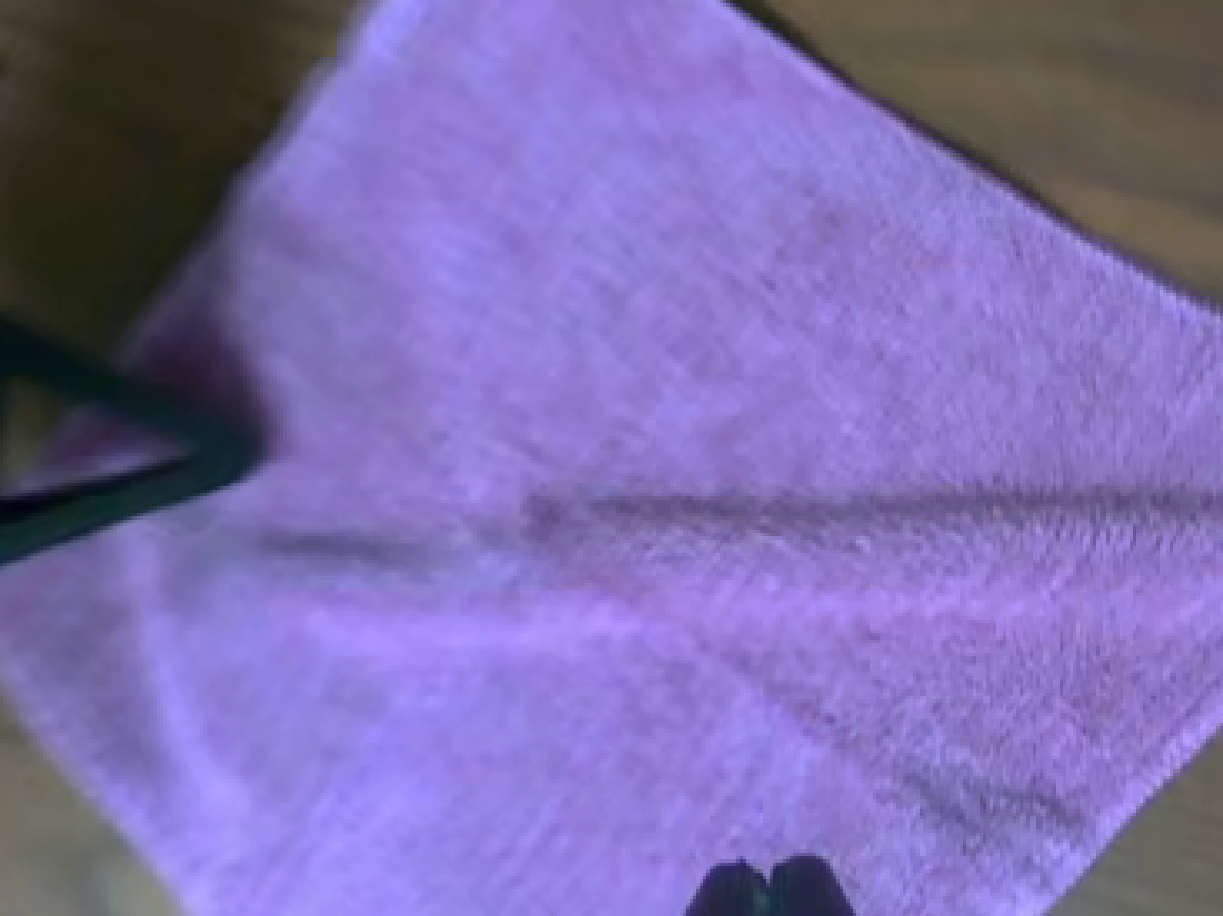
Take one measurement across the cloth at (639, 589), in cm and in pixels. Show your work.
Real size ~ 29.5 cm
Edge pixels: (187, 266), (1065, 894)
Size in pixels = sqrt((1065 - 187)**2 + (894 - 266)**2) = 1079 px
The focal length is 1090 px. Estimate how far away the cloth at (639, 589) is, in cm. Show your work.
Depth = focal length * real size / size in pixels = 1090 * 29.5 / 1079 = 29.8 cm
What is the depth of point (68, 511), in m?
0.263
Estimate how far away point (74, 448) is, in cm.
30.4
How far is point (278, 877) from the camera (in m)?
0.308
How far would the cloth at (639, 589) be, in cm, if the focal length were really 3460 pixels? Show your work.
Depth = focal length * real size / size in pixels = 3460 * 29.5 / 1079 = 94.6 cm
